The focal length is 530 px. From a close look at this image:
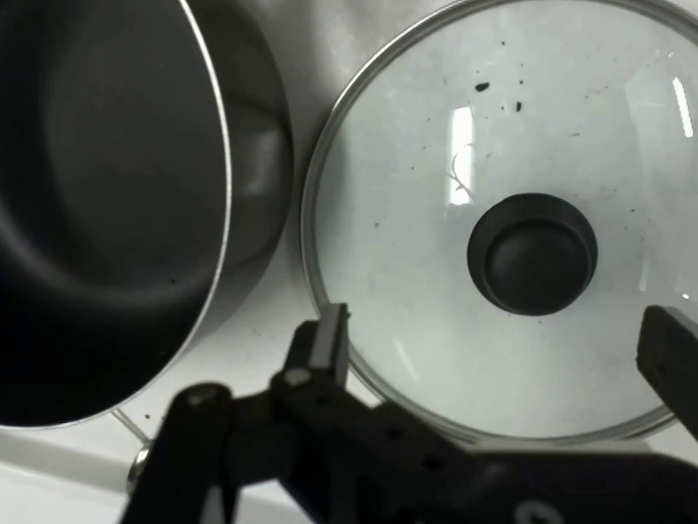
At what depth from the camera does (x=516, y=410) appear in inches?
12.29

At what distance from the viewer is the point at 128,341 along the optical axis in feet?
1.079

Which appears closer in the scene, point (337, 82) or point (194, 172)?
point (337, 82)

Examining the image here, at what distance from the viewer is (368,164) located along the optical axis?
0.296m

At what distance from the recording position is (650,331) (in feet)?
0.490

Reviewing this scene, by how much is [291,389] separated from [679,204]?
0.784 ft

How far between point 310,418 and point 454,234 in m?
0.206

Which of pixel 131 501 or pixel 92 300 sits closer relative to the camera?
pixel 131 501

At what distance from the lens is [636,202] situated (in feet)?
0.867

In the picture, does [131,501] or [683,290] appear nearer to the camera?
[131,501]

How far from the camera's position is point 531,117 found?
26.7cm

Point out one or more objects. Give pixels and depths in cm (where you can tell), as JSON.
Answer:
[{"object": "black pot", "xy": [107, 196], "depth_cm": 34.5}, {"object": "glass lid", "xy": [565, 168]}]

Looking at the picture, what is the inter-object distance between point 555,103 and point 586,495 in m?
0.225

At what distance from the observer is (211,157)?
320 mm

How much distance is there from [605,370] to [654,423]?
41 mm

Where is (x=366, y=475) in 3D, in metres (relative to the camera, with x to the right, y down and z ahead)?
(0.003, 0.036, 0.090)

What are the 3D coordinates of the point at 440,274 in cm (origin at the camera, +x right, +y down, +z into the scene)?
(5.2, 0.7, 30.2)

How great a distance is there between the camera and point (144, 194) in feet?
1.110
